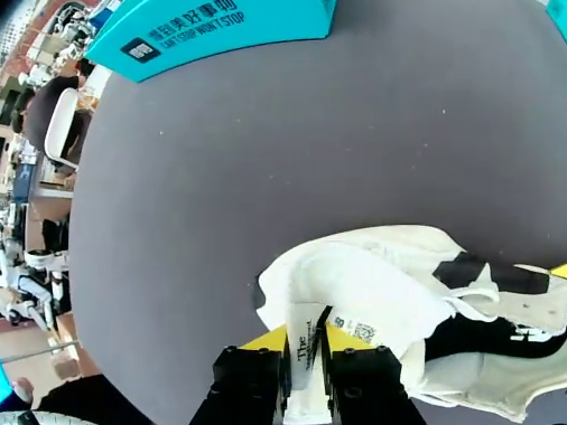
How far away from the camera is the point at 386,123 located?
7.24 inches

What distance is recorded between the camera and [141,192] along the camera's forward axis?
29.1cm

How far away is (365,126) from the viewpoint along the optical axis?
190mm

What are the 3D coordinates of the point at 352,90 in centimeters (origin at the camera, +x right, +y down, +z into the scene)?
(6.2, -11.8, 19.8)

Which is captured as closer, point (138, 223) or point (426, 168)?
point (426, 168)

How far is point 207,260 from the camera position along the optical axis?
236mm

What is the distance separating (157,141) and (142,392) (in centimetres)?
43.0

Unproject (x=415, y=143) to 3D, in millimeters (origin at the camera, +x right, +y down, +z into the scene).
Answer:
(109, -61, 173)

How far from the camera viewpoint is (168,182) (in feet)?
0.884

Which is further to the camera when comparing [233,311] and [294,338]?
[233,311]

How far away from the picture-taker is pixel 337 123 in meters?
0.200

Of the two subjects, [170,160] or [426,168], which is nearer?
[426,168]

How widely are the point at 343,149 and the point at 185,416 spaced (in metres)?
0.428

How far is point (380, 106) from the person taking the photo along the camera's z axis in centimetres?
18.7

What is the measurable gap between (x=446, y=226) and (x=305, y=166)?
5.17 inches

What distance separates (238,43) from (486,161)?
30.4 cm

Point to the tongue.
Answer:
(344, 290)

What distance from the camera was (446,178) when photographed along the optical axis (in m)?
0.161
